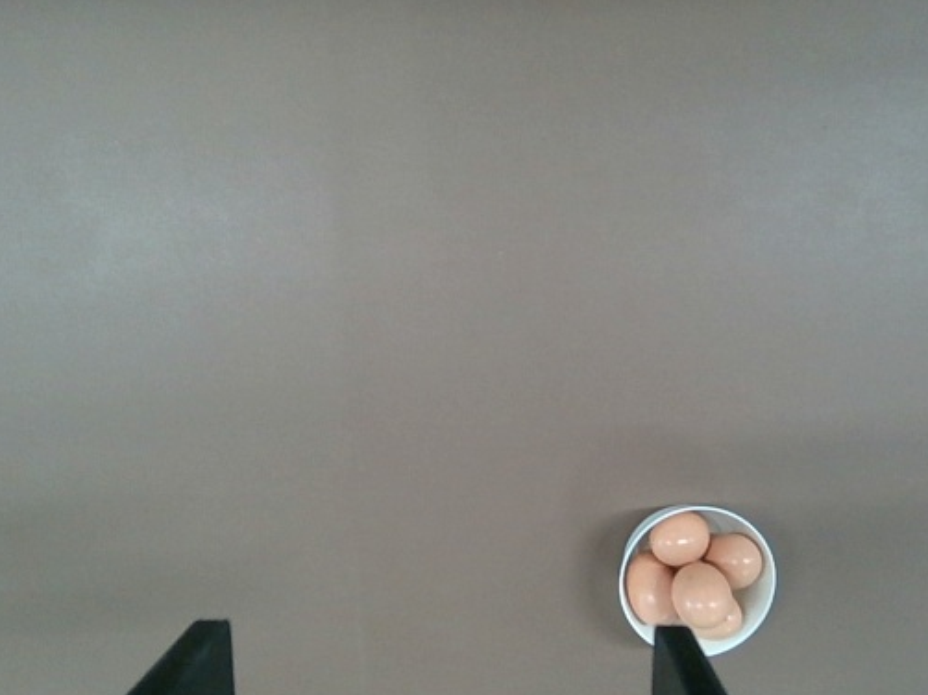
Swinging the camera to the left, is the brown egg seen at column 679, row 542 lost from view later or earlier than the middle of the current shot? earlier
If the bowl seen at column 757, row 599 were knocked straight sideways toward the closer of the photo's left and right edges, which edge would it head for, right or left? right
